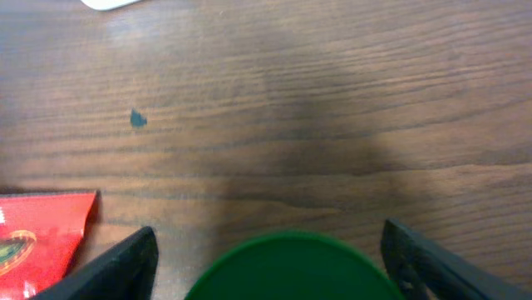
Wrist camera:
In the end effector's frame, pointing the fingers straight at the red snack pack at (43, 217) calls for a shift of 12.6 centimeters left and 2.8 centimeters down.
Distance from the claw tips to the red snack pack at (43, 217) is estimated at 13.9 centimeters.
